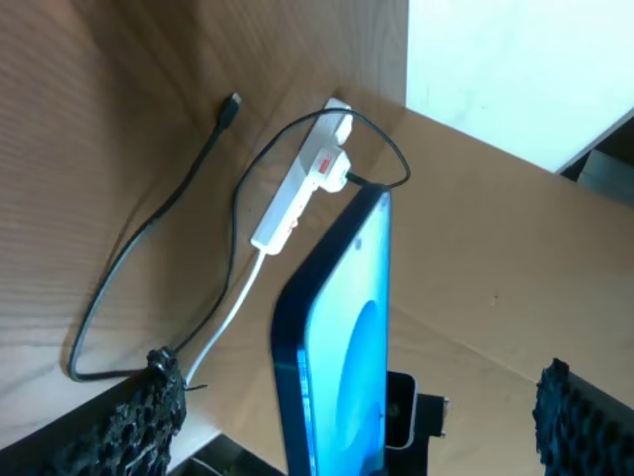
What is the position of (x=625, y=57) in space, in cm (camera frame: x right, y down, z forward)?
(38.4, -22.5, 49.3)

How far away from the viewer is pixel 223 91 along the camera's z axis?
337mm

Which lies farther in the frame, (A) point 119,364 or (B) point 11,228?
(A) point 119,364

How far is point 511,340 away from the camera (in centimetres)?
84.6

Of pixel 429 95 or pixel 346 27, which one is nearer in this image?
pixel 346 27

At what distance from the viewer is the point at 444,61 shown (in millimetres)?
726

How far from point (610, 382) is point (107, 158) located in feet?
3.086

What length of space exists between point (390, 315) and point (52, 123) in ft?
2.521

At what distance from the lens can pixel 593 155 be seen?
837 mm

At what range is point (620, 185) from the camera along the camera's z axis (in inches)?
32.41

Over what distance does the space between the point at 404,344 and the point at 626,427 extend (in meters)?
0.864

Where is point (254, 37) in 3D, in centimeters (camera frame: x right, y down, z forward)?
(-4.7, -15.4, 33.6)

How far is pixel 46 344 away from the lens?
304 millimetres

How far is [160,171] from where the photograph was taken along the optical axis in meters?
0.317

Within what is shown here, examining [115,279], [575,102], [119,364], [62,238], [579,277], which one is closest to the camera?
[62,238]

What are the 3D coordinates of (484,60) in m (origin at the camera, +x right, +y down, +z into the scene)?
(0.267, -0.285, 0.660)

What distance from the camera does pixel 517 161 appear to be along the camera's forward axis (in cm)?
88.4

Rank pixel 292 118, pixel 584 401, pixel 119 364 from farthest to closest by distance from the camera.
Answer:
1. pixel 292 118
2. pixel 119 364
3. pixel 584 401

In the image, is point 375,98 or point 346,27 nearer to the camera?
point 346,27

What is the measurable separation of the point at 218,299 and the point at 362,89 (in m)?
0.365

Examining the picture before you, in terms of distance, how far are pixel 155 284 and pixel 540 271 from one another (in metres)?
0.758

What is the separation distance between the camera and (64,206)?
25.7 cm

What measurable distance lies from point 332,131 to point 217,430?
662mm
